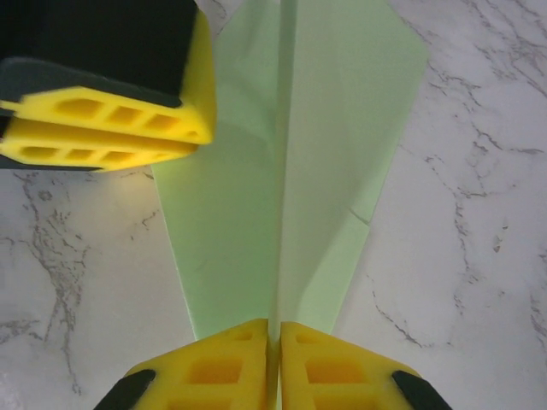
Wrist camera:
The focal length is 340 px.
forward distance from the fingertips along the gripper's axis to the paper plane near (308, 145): 6.8 centimeters
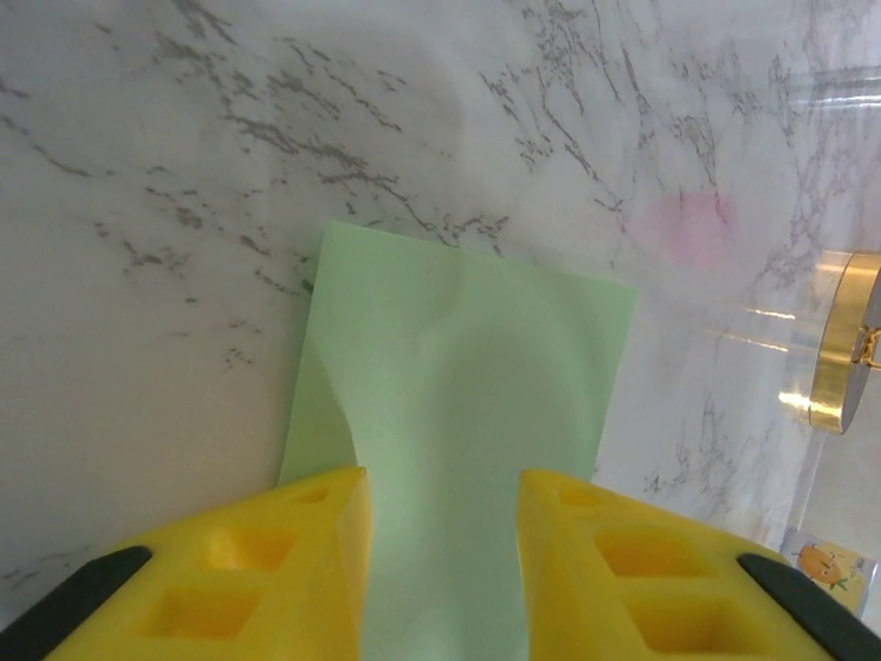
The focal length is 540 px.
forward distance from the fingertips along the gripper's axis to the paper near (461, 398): 1.9 centimeters
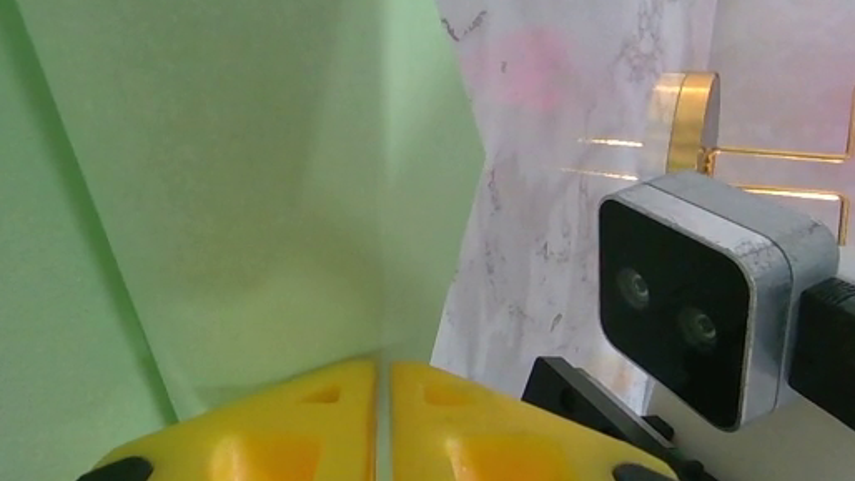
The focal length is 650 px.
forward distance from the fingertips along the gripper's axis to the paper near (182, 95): 0.7 centimeters
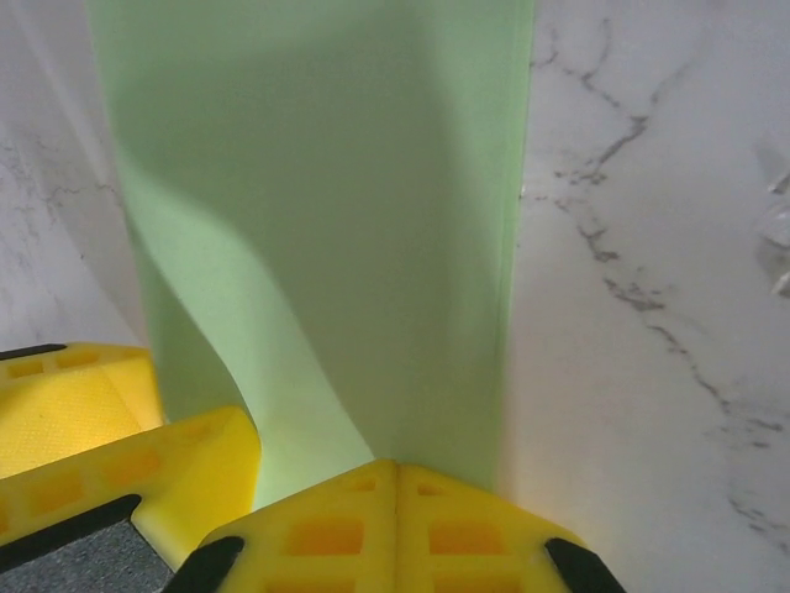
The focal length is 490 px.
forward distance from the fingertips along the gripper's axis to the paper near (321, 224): 1.7 centimeters
